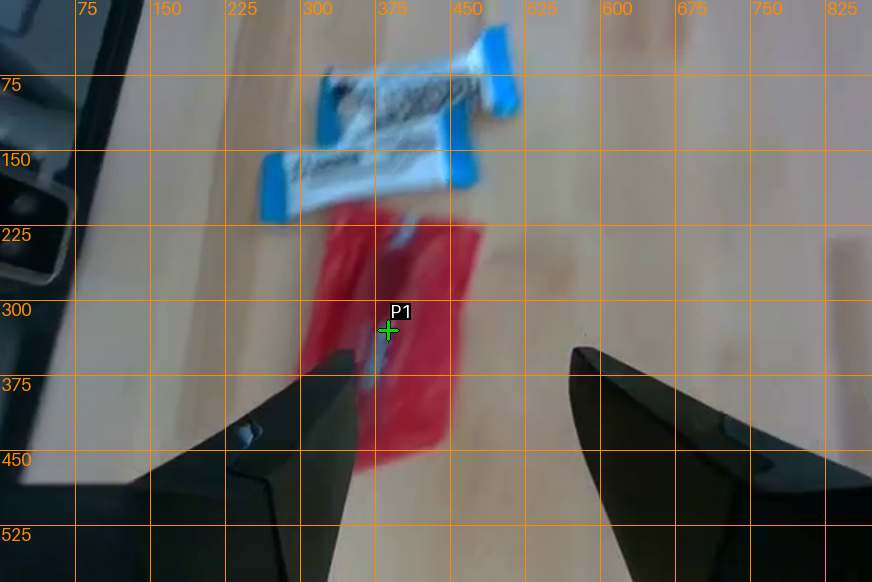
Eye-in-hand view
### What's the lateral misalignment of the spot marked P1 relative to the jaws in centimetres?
2.6 centimetres left

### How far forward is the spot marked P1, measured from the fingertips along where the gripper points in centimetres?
about 8.9 centimetres

